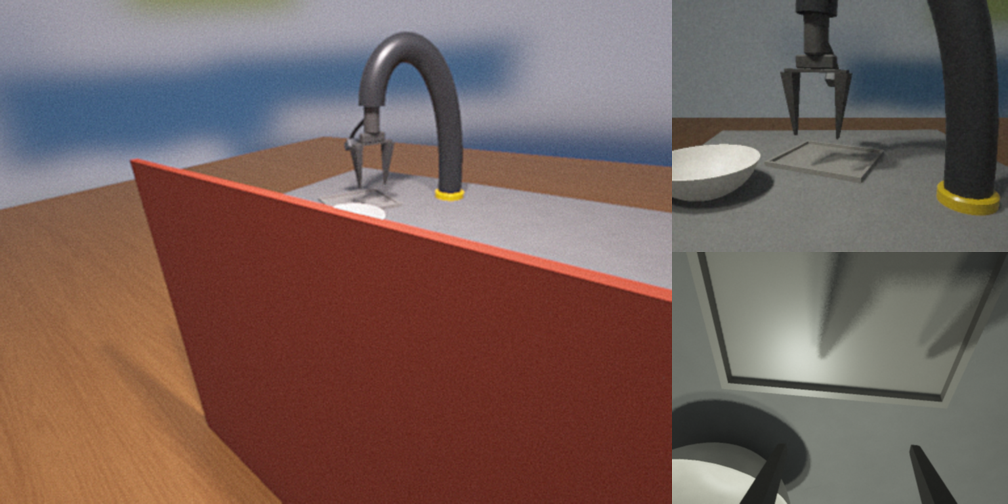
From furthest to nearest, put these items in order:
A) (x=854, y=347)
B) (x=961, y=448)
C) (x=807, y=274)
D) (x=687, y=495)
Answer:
1. (x=687, y=495)
2. (x=961, y=448)
3. (x=854, y=347)
4. (x=807, y=274)

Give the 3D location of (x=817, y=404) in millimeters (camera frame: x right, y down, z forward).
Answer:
(-23, 27, 212)

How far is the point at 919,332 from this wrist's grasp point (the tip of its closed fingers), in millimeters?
104

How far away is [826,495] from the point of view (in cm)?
29.9

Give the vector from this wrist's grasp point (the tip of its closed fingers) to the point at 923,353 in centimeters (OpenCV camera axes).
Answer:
(6.5, -6.5, 3.9)

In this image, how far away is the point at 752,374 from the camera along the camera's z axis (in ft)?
0.628

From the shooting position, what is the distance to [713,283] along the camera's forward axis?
0.151m

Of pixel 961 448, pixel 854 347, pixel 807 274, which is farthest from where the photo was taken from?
pixel 961 448

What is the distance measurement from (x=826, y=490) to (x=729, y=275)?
276 mm

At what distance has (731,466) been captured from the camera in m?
0.185

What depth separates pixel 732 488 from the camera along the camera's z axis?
288 mm

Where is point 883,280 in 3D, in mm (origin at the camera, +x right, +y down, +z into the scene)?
(30, -68, 147)

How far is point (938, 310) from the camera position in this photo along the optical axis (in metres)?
0.156

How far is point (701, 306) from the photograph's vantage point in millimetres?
153

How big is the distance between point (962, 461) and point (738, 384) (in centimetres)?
26.3

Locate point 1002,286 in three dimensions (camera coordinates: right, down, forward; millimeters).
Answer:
(108, -60, 140)

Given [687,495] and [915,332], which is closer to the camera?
[915,332]

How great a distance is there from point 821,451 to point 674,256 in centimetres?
22.0

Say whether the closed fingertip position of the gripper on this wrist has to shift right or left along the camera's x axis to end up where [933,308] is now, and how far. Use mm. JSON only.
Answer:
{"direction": "right", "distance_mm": 64}

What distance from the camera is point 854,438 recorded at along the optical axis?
236mm

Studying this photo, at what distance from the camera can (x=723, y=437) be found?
0.793ft

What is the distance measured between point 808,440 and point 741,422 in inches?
2.97

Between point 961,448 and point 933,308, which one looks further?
point 961,448

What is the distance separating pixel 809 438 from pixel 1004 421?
0.206m

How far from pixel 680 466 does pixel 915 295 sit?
1.016 feet

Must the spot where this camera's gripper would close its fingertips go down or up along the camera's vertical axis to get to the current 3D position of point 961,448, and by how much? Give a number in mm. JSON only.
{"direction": "down", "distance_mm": 35}
